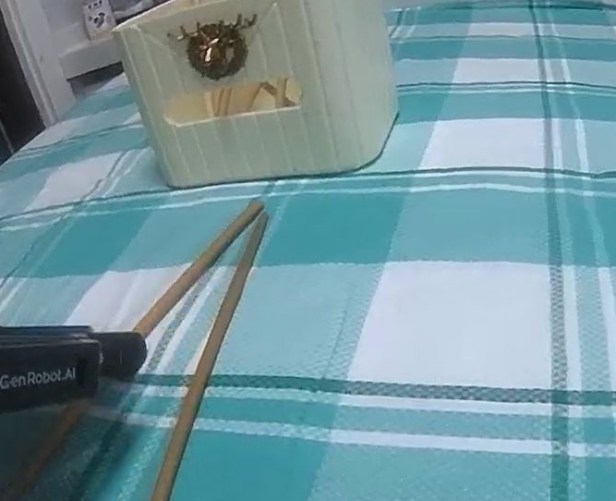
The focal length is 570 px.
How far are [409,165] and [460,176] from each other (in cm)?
3.6

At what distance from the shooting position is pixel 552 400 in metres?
0.18

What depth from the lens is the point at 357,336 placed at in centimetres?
22.8

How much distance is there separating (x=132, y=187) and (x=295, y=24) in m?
0.19

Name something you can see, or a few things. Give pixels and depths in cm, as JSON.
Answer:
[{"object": "holder", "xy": [264, 75], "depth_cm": 32.7}]

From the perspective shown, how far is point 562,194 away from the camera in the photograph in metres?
0.29

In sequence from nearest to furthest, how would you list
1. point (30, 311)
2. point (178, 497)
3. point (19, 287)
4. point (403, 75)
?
point (178, 497), point (30, 311), point (19, 287), point (403, 75)

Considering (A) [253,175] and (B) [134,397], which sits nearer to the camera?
(B) [134,397]

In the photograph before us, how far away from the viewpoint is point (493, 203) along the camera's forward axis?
0.29 m

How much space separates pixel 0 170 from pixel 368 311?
0.56 meters

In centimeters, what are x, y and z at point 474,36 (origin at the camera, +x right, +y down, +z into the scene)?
(17.5, -24.9, 59.1)

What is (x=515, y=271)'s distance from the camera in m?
0.24

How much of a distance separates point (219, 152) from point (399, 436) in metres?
0.24

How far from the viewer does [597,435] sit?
0.16 metres

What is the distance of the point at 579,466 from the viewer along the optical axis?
0.15 metres

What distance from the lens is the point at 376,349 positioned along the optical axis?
21.9cm

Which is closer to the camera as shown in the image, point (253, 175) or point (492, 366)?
point (492, 366)

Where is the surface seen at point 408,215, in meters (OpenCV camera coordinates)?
(0.052, -0.019, 0.296)
